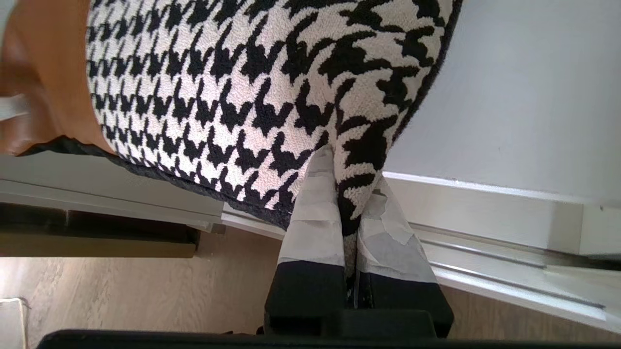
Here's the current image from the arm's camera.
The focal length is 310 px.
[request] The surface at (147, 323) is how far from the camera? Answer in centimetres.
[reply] 105.6cm, roughly.
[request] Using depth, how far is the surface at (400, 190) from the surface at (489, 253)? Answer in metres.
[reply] My estimate is 0.188m.
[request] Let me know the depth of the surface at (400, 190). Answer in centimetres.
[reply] Around 62.3cm.
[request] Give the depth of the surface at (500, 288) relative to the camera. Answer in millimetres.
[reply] Its depth is about 537mm.
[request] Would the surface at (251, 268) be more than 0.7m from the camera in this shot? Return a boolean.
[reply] True
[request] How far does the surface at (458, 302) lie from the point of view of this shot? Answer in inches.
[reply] Roughly 24.5in from the viewpoint.
